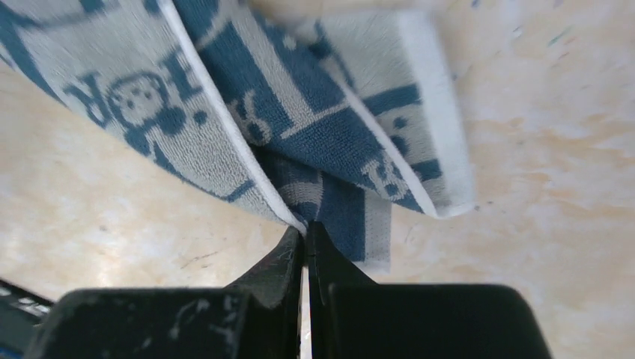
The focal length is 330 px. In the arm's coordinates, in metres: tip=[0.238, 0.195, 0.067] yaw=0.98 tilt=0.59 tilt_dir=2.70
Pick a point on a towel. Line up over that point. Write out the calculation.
Towel: at (294, 114)
Spot straight below the gripper: (314, 208)
Error right in the image ≈ -0.012 m
Error up in the image ≈ 0.049 m
Image right, in the arm's axes = (cos(yaw), sin(yaw)) = (cos(0.98), sin(0.98)) = (0.557, 0.830)
Image up, in the arm's axes = (-sin(yaw), cos(yaw)) = (-0.830, 0.557)
Move = error right * image right + error up * image up = -0.012 * (0.557, 0.830) + 0.049 * (-0.830, 0.557) = (-0.047, 0.017) m
Goal = tip + move = (0.238, 0.195) + (-0.047, 0.017) = (0.191, 0.212) m
Length of the move = sqrt((-0.047)^2 + 0.017^2) = 0.050 m
Lined up already (within 0.02 m)? 0.050 >= 0.02, so no
